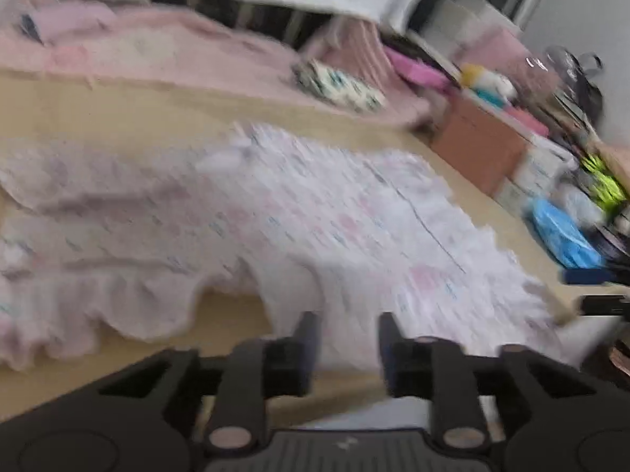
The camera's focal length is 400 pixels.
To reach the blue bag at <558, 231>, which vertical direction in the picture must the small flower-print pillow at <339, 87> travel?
down
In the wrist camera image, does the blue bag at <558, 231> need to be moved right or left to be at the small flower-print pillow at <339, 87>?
left
